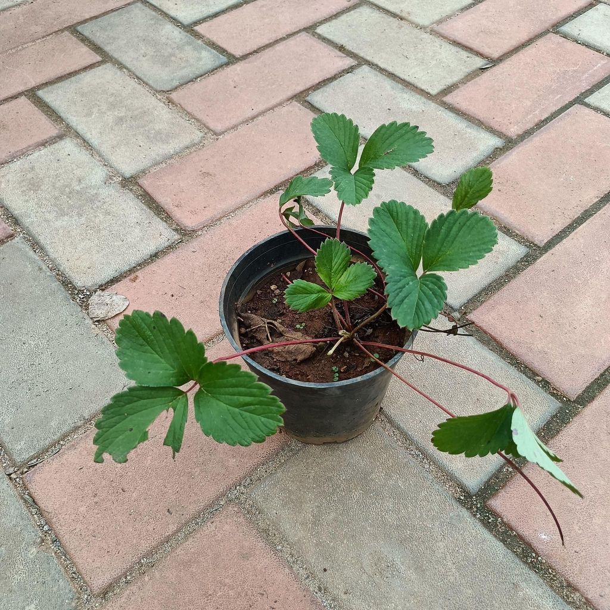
The grey paving brick @ 430,208 and the paving stone @ 136,495 differ in depth, and the closer of them is the paving stone.
The pot rim and the pink paving brick @ 260,81 differ in depth, and the closer of them is the pot rim.
The black plastic nursery pot and the spot at 163,243 differ in depth, and the closer of them is the black plastic nursery pot.
The spot at 375,73 and the spot at 96,320 differ in depth, and the closer of them is the spot at 96,320.
The photo places the spot at 55,373 at a depth of sixty-four centimetres.
The distance of the spot at 55,373 from the grey paving brick @ 430,208 is about thirty-two centimetres.
